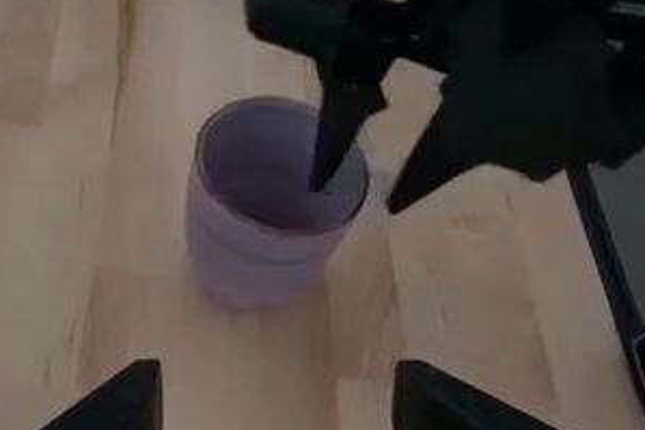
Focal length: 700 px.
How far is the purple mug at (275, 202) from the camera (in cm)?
38.0
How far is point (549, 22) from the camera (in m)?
0.245
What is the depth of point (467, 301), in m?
0.449
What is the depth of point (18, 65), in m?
0.486
